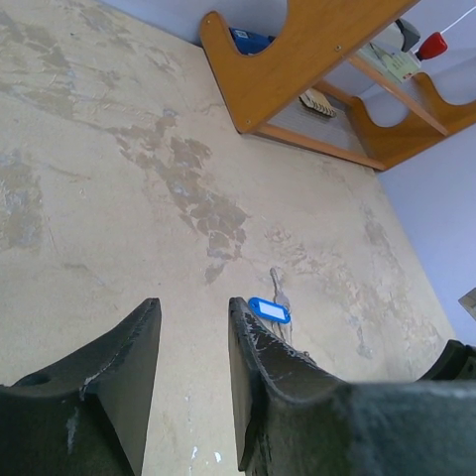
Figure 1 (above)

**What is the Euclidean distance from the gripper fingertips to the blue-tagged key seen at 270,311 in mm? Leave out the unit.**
244

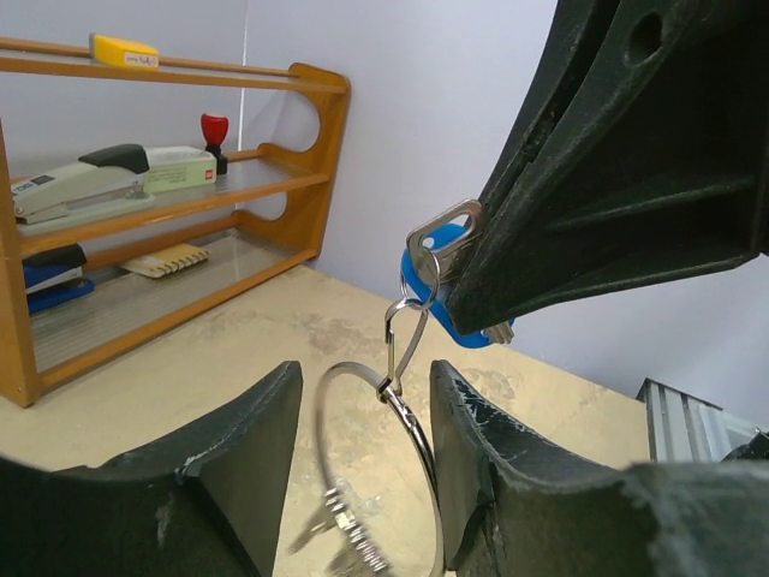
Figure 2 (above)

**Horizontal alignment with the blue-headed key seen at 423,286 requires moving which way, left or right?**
right

